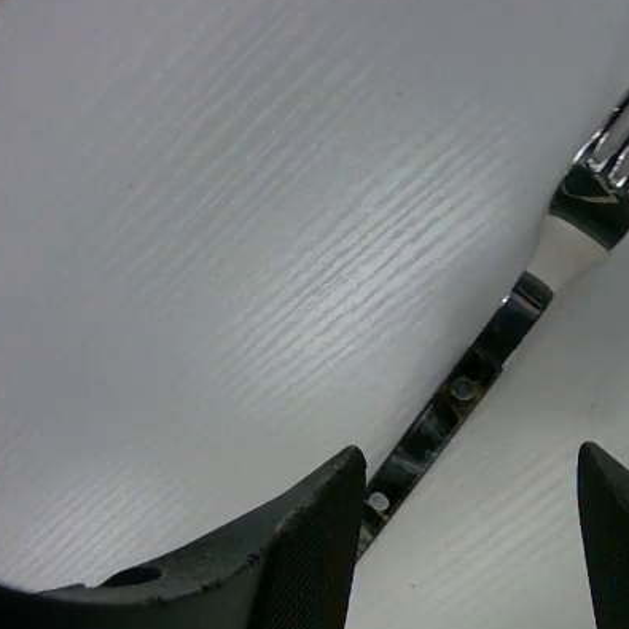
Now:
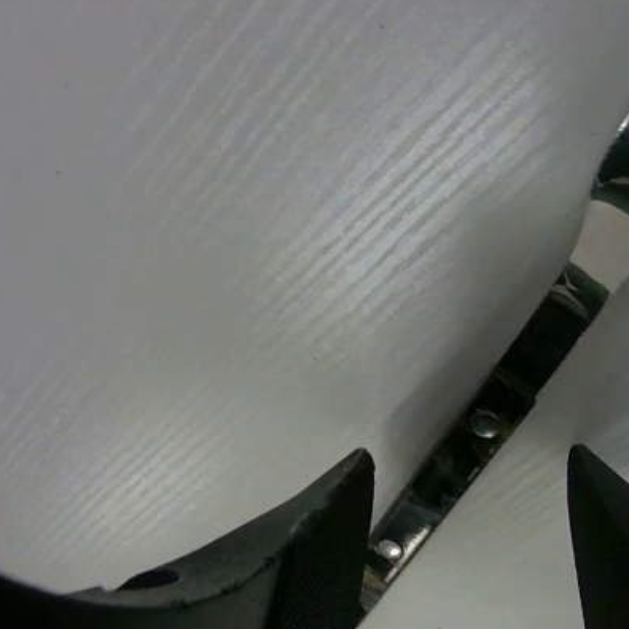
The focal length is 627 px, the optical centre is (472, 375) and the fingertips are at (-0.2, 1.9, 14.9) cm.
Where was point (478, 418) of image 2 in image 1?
[458, 383]
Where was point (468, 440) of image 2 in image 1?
[449, 402]
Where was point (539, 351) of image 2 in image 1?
[505, 330]
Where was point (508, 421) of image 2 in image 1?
[481, 386]
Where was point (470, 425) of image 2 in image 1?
[451, 390]
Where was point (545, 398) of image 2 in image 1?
[508, 373]
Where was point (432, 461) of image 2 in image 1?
[419, 420]
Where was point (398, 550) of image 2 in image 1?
[387, 503]
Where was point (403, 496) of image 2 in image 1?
[393, 452]
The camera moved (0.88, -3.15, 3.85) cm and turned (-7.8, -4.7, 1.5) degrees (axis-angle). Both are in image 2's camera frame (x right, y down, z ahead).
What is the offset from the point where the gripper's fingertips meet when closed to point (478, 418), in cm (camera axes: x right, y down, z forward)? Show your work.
Match in image 1: (458, 383)
Lens distortion: small
Corrected for the turn = (458, 383) rotated by (7.8, 4.7, -1.5) degrees = (509, 297)
Parallax in y = 297 - 418 = -121 px
Pixels from centre = 297 - 375 = -78 px
Depth = (focal length · move down - pixels from centre · move ahead) / parallax = (627 · (-3.15) - (-78) · 3.85) / (-121) = (-1975.05 - (-300.3)) / (-121) = -1674.75 / (-121) = 13.8 cm
Right of the camera = (x - centre x) · depth / focal length = (478 - 472) · 13.8 / 627 = 0.1 cm
Down from the camera = (y - centre y) · depth / focal length = (418 - 375) · 13.8 / 627 = 0.9 cm
Offset = (right, down, depth) - fingertips = (0.1, 0.9, 13.8) - (-0.2, 1.9, 14.9) = (0.3, -1.0, -1.1) cm
Between the fingers? maybe
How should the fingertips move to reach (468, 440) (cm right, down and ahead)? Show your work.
Match in image 1: (449, 402)
Lens distortion: small
Corrected for the turn = (449, 402) rotated by (7.8, 4.7, -1.5) degrees = (500, 316)
Parallax in y = 316 - 440 = -124 px
Pixels from centre = 316 - 375 = -59 px
Depth = (focal length · move down - pixels from centre · move ahead) / parallax = (627 · (-3.15) - (-59) · 3.85) / (-124) = (-1975.05 - (-227.15)) / (-124) = -1747.9 / (-124) = 14.1 cm
Right of the camera = (x - centre x) · depth / focal length = (468 - 472) · 14.1 / 627 = -0.1 cm
Down from the camera = (y - centre y) · depth / focal length = (440 - 375) · 14.1 / 627 = 1.5 cm
Offset = (right, down, depth) - fingertips = (-0.1, 1.5, 14.1) - (-0.2, 1.9, 14.9) = (0.1, -0.4, -0.8) cm
Between the fingers? yes
